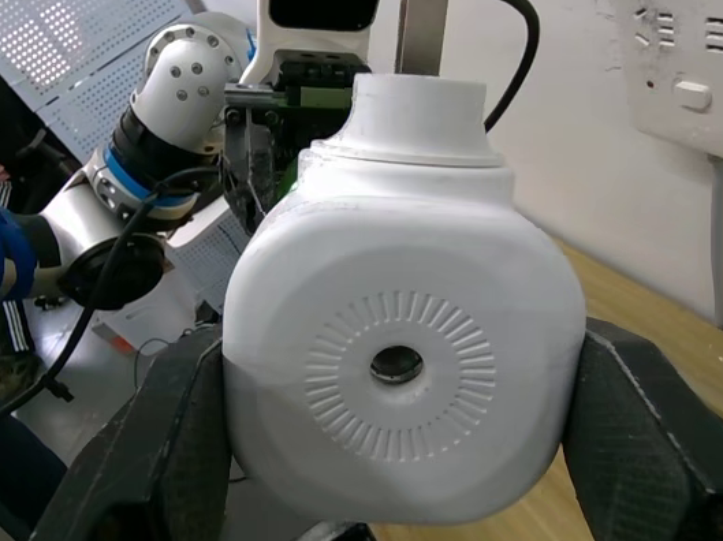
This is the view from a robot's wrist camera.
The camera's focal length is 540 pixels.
Operator: The smooth matt white plastic heater at 403,328 less wide than 3.5 cm?
Robot: Nope.
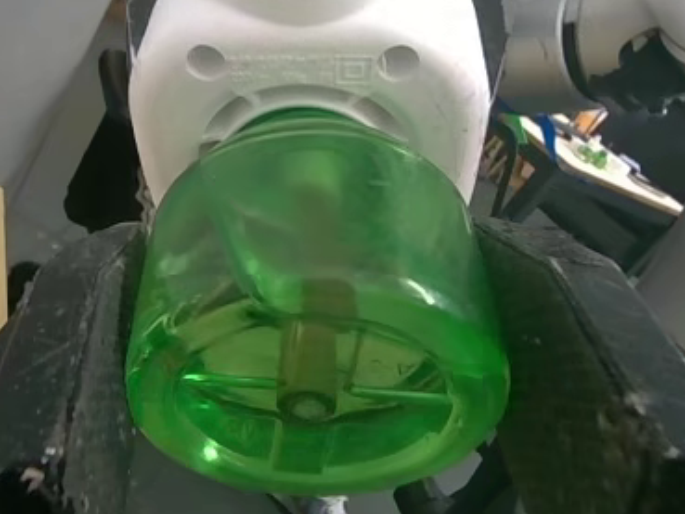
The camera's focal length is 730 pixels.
Operator: The translucent green liquid bottle at 316,353 less wide than 2 cm?
Robot: Nope.
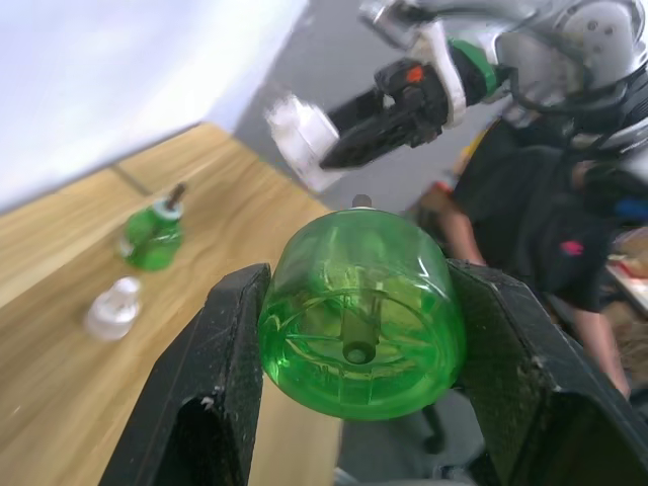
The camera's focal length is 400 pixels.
Operator: The small white cap at 113,313 less wide than 5 cm?
Robot: Yep.
